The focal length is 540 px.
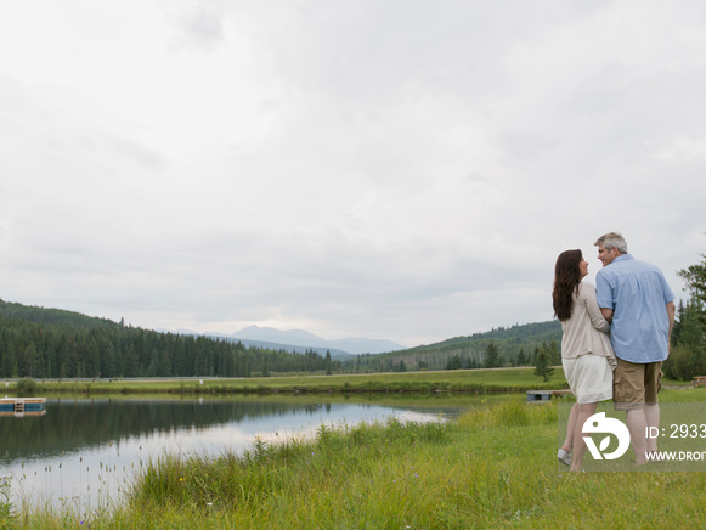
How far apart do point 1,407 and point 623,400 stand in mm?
51088

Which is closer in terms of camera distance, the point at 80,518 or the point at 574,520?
the point at 574,520

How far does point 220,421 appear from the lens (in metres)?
32.2

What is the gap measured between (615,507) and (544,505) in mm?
648

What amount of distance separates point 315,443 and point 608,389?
7897mm

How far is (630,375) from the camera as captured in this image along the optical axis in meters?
5.22

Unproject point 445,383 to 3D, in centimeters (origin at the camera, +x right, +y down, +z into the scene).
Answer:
(1217, 1561, 7072)

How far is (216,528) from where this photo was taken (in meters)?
4.84

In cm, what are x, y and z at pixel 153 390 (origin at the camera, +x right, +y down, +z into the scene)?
(-2607, 1649, 7133)

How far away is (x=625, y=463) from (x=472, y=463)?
170 cm

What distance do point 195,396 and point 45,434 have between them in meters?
36.6

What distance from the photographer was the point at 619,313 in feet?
17.5

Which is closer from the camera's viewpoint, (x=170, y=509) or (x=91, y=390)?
(x=170, y=509)

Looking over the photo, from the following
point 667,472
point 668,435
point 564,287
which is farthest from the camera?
point 668,435

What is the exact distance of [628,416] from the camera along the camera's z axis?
16.8ft

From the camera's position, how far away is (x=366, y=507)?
4666mm

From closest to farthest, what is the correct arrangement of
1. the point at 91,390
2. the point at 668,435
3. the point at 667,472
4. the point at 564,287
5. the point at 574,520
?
1. the point at 574,520
2. the point at 667,472
3. the point at 564,287
4. the point at 668,435
5. the point at 91,390

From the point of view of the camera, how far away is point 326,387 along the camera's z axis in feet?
245

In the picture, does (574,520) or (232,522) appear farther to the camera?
(232,522)

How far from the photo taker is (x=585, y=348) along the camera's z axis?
17.4 feet

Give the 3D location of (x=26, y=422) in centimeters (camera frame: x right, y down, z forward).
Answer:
(-2099, 1012, 3522)

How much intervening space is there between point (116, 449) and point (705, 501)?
22047 millimetres

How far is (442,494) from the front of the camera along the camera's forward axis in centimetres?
501
